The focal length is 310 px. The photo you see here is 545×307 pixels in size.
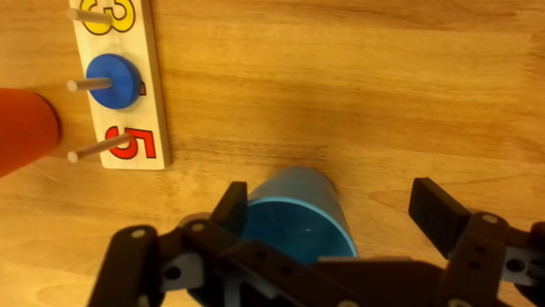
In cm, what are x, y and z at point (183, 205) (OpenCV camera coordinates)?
(-7.6, 4.2, 26.0)

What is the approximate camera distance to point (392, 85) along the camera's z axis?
0.671ft

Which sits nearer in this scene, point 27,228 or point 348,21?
point 348,21

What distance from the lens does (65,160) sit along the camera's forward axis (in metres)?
0.269

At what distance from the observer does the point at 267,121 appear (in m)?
0.227

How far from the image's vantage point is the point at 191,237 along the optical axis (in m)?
0.108

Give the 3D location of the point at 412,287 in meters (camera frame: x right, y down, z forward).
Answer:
(0.037, 0.036, 0.085)

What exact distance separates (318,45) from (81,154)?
0.164m

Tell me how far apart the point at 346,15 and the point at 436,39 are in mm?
57

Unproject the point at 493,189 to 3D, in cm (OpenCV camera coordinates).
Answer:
(14.8, 2.3, 21.2)

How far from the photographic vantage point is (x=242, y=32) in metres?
0.212

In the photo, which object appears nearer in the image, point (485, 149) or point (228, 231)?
point (228, 231)

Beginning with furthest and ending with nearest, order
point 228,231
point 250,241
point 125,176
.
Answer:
1. point 125,176
2. point 228,231
3. point 250,241

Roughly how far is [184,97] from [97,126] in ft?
0.235

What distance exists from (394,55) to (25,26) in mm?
273

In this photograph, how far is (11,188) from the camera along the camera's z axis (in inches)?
11.39

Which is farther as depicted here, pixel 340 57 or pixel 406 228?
pixel 406 228

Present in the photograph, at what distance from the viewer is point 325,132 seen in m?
0.221

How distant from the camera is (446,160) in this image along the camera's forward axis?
0.695 ft

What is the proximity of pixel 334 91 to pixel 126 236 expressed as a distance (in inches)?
6.21

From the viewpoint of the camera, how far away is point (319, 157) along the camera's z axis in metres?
0.228

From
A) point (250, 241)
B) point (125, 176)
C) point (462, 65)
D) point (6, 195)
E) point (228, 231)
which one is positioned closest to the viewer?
point (250, 241)

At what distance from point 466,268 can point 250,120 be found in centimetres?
17.1
